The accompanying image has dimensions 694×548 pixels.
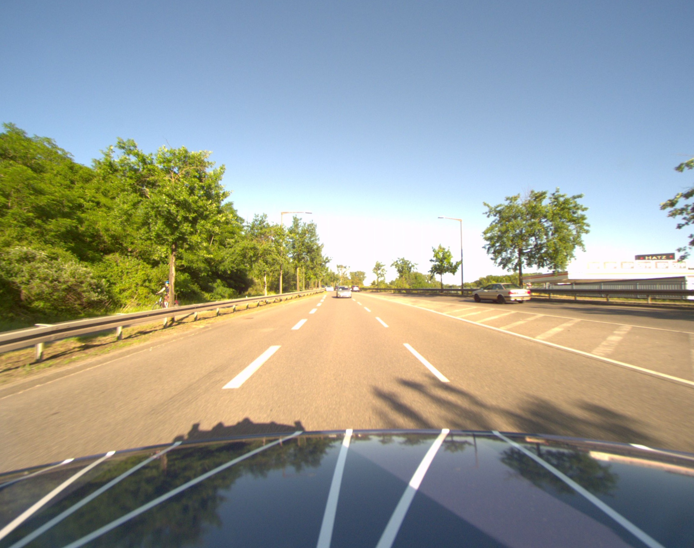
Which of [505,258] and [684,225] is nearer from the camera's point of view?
[684,225]

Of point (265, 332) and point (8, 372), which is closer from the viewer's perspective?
point (8, 372)

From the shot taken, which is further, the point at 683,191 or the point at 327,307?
the point at 327,307

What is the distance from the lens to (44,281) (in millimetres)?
10951

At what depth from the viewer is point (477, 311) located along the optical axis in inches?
588

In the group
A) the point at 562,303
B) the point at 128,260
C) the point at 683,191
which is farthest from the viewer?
the point at 128,260

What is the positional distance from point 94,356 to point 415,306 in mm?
16547

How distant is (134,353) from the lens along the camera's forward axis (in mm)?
7047

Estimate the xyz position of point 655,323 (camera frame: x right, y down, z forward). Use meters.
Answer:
(10.68, 1.72, 9.66)

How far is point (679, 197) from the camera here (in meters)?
11.9

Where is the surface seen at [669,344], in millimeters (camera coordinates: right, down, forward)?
(7757, 1694, 6681)

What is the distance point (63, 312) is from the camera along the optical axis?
12369 millimetres

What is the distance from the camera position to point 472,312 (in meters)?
14.6

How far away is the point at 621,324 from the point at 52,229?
2375 centimetres

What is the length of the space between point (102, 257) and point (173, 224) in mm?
14014

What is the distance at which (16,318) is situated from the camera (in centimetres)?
1073

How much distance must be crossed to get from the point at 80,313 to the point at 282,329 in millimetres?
9337

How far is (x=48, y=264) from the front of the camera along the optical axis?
1114cm

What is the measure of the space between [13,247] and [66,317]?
3.14 meters

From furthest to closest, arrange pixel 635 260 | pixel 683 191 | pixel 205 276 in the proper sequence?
pixel 635 260 → pixel 205 276 → pixel 683 191

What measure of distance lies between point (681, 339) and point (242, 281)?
128 ft

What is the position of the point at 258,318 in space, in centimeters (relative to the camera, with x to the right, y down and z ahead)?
(-462, 237, 1491)

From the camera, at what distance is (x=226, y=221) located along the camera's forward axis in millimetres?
12158
